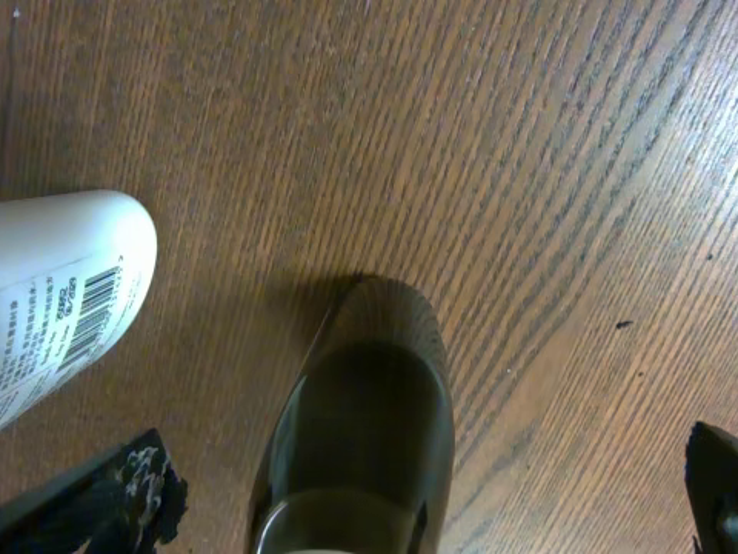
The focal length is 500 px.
Prompt: I'd like the distance from the camera to pixel (x=48, y=367).
Response: 0.113 metres

Prompt: Find which of pixel (x=51, y=310) and pixel (x=683, y=339) lies farther from the camera.
Response: pixel (x=683, y=339)

Prompt: What distance separates pixel (x=51, y=310) from pixel (x=683, y=339)?
Response: 0.164 metres

Prompt: Pixel (x=320, y=254) is how far from the camera?
Response: 0.145 metres

